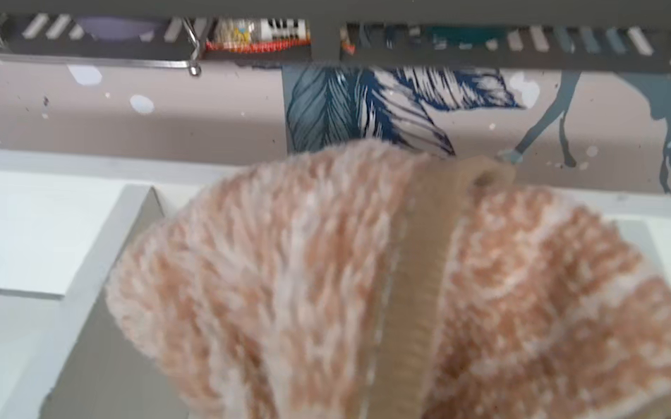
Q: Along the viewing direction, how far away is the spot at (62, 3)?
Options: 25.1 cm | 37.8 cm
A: 25.1 cm
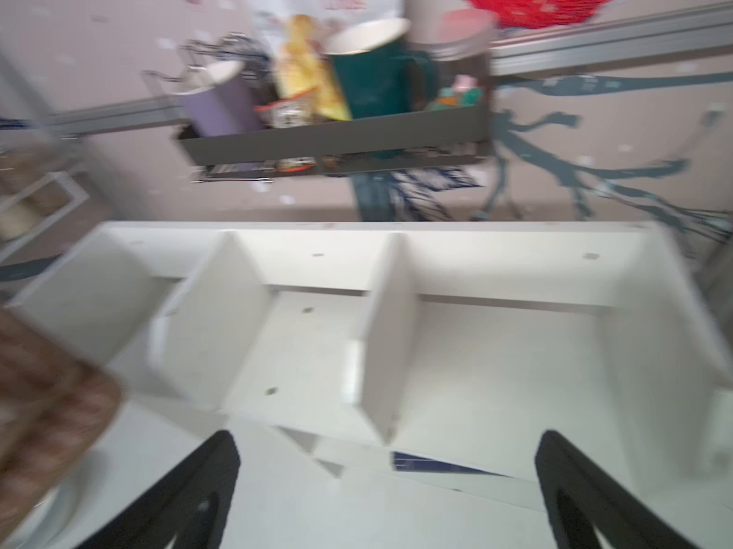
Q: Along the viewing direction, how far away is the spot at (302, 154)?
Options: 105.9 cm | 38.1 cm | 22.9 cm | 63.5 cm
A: 38.1 cm
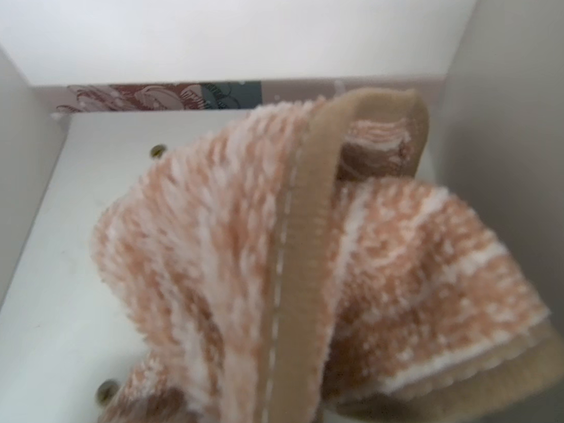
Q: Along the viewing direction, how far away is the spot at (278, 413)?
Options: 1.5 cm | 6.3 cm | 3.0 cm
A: 6.3 cm
